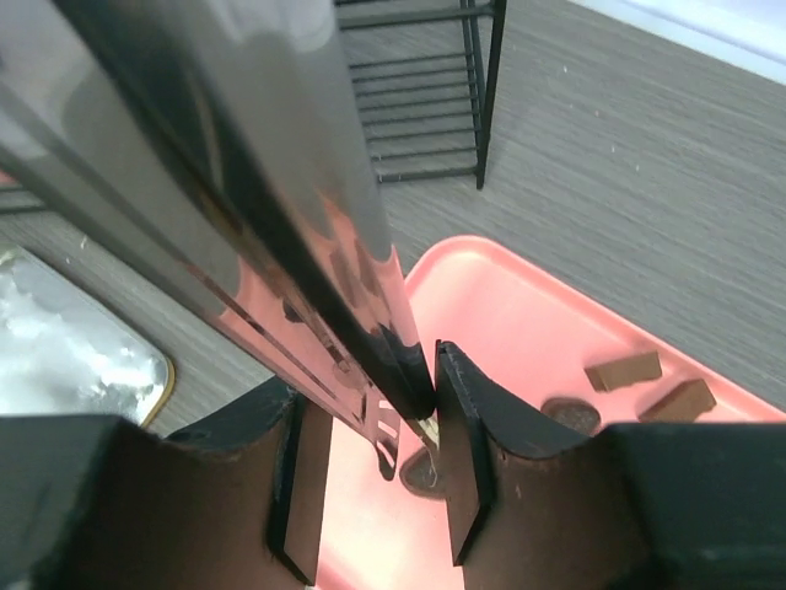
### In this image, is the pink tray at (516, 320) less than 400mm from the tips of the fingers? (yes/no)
Yes

